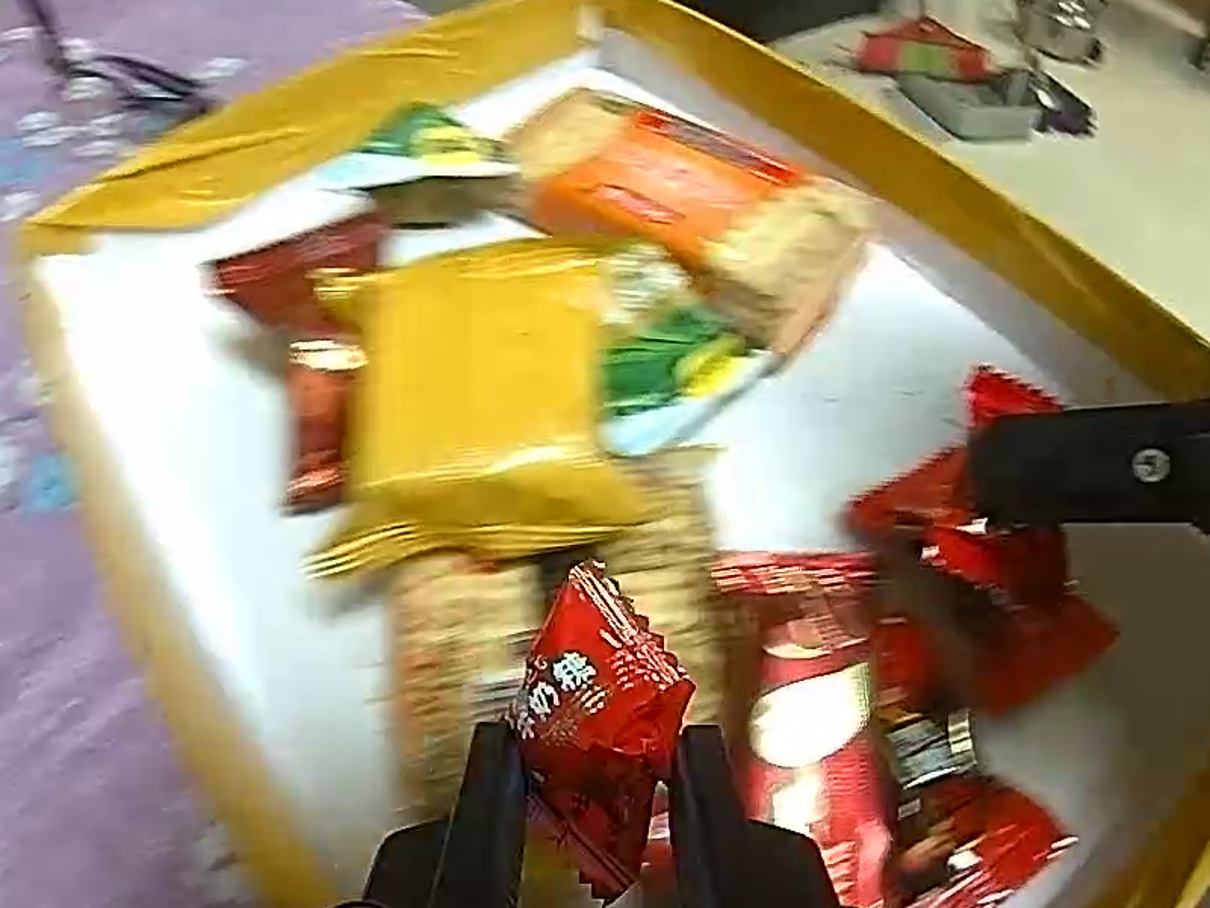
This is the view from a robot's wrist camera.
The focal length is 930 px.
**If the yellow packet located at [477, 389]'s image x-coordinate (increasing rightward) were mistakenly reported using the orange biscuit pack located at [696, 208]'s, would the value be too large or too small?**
too large

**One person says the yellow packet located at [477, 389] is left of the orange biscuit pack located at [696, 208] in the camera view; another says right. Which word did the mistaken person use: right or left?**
right

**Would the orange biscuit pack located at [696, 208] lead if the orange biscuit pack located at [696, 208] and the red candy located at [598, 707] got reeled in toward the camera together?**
no

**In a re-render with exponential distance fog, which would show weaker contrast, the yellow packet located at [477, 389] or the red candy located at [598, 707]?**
the yellow packet

